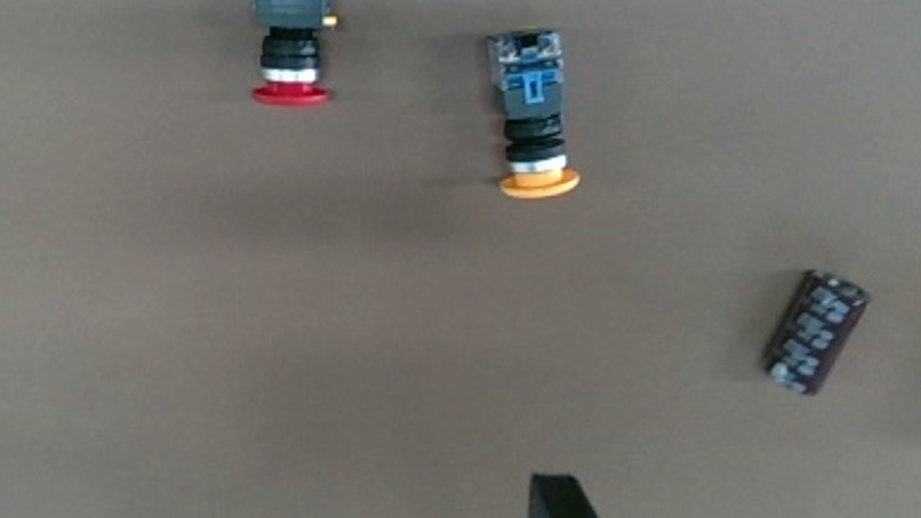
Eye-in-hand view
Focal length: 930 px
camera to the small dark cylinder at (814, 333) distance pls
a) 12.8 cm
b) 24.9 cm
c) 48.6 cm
c

